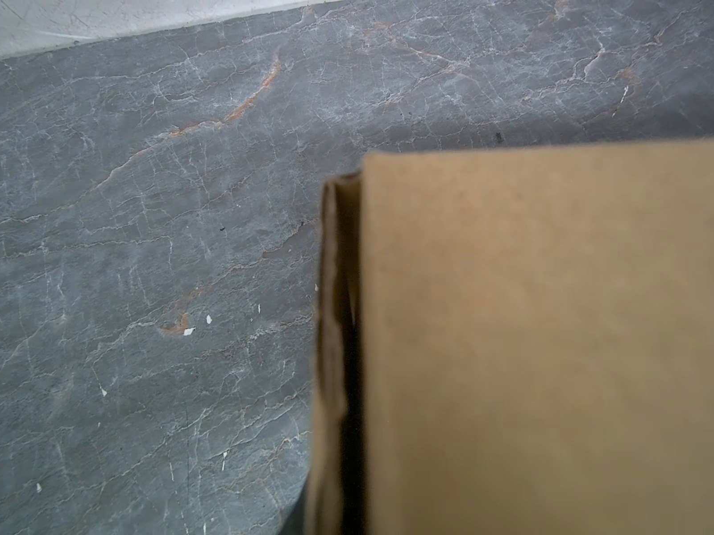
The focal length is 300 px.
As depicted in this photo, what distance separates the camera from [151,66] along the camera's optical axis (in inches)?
10.43

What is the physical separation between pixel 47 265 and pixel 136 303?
7.7cm

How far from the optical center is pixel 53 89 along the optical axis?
0.868ft

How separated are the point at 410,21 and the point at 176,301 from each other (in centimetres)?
29.4

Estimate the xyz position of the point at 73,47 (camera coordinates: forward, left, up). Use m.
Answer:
(0.278, 0.269, 0.195)

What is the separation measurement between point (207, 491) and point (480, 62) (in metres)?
0.346

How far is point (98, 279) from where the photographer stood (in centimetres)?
21.3

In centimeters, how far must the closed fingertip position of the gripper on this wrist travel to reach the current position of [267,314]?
12.0

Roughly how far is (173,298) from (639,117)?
0.368m

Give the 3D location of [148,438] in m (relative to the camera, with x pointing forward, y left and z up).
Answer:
(0.183, 0.123, -0.094)

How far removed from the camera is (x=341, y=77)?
0.821 feet

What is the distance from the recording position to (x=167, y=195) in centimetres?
22.8

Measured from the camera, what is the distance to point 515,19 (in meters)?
0.260

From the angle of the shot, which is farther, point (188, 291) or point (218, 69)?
point (218, 69)

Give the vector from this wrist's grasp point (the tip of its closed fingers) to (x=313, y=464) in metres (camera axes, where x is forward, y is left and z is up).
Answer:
(0.079, 0.024, -0.057)

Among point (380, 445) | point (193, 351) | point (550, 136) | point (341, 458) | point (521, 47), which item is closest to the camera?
point (341, 458)

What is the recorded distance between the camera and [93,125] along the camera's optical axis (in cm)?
25.1

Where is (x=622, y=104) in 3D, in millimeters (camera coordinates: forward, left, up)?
(230, -211, 120)

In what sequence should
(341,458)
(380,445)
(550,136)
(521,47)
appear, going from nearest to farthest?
(341,458) < (380,445) < (550,136) < (521,47)

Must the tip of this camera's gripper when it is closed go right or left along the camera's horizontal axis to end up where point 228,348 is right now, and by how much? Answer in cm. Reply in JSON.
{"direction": "left", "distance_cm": 8.2}

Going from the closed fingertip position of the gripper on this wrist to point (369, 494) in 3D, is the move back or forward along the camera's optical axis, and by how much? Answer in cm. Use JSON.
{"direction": "back", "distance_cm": 3.1}

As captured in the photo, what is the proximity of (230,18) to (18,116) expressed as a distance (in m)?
0.202

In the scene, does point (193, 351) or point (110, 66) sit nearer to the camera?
point (193, 351)

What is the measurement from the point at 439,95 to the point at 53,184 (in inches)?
12.45

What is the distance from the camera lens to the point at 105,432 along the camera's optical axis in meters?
0.186

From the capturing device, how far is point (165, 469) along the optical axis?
0.178 metres
